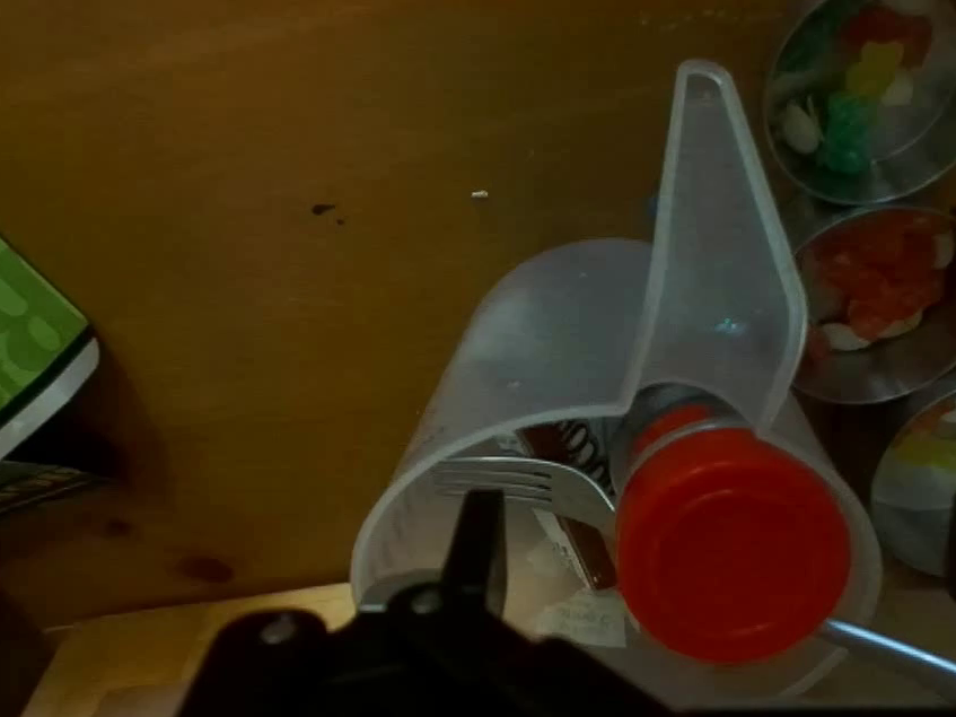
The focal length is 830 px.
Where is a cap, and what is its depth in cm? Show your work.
Position in the image: (734, 575)
Opposite edges: (618, 551), (848, 539)
Span in pixels = sqrt((848 - 618)**2 + (551 - 539)**2) = 230 px
Actual span ~ 5.0 cm
Distance = focal length * actual span / span in pixels = 830 * 5.0 / 230 = 18.0 cm
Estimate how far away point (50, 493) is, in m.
0.353
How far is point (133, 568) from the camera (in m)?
0.394
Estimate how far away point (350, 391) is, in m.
0.331
